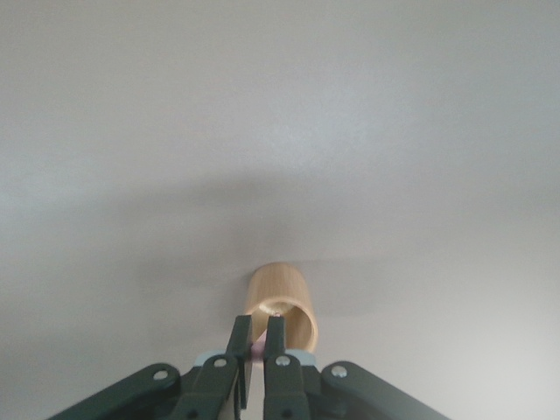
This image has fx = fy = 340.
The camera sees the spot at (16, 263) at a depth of 46cm.
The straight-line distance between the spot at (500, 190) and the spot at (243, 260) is 36cm.
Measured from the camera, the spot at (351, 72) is 43cm away.
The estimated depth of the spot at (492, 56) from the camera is 43cm.
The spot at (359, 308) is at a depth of 48cm.
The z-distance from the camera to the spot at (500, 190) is 46cm.
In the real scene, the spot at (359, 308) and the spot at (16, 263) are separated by 48cm, point to point.
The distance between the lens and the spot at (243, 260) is 47cm.
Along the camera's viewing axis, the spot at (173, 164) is 44cm out.
